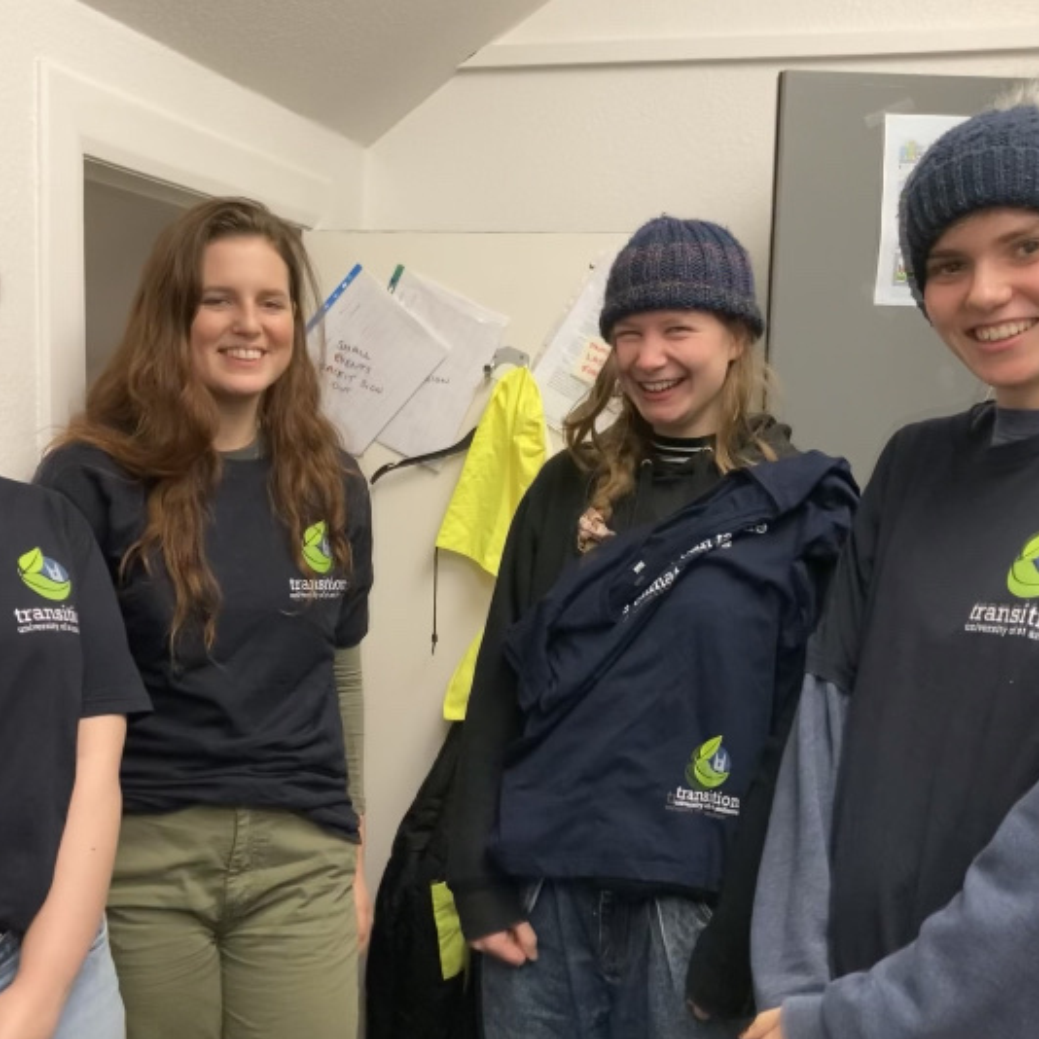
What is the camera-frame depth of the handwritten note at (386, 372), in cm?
224.6
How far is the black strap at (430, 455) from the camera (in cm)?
223.1
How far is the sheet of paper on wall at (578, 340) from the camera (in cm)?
219.7
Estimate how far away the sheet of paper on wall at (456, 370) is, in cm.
222.5
